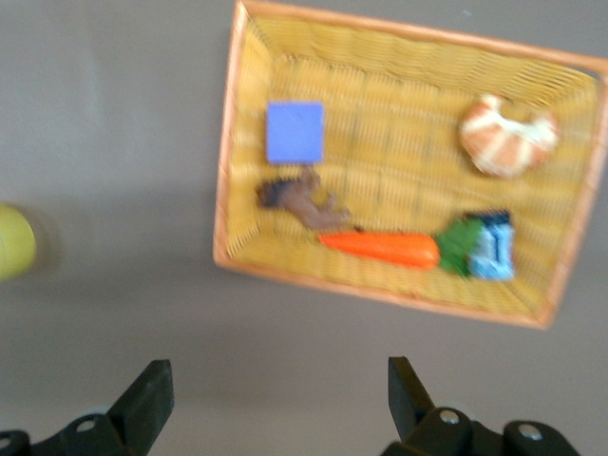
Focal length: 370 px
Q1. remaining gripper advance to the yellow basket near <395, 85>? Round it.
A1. Only counting the approach direction, the yellow basket near <395, 85> is forward of the fingertip plane by 12 in.

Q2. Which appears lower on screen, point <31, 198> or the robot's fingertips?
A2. The robot's fingertips are lower in the 2D image.

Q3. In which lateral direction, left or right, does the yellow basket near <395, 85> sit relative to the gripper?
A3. For alignment with the yellow basket near <395, 85>, the direction of travel is right.

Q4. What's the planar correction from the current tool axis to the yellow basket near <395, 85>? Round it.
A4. In the gripper's frame, pointing the fingers straight at the yellow basket near <395, 85> calls for a shift of 5 in to the right and 8 in up.

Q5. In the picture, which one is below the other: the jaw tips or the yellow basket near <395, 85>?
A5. The jaw tips appear below the yellow basket near <395, 85> in the picture.

